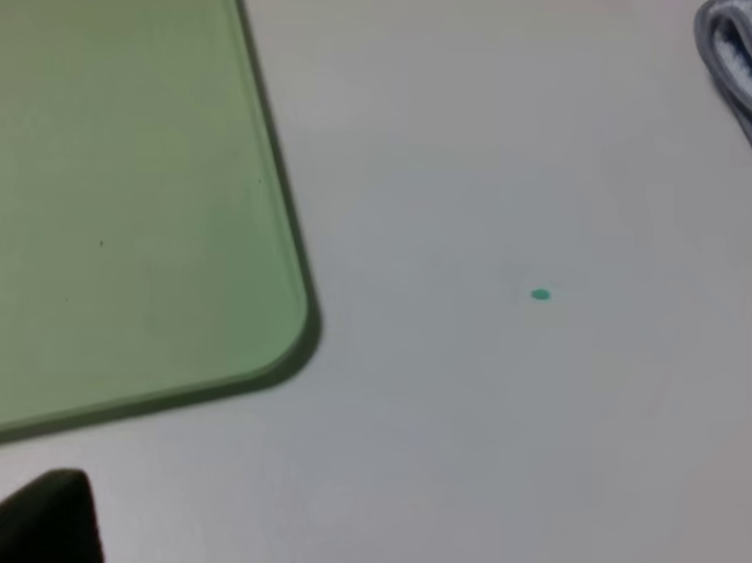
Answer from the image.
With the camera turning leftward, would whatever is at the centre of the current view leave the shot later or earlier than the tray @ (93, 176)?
earlier
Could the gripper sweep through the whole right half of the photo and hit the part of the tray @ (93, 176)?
no
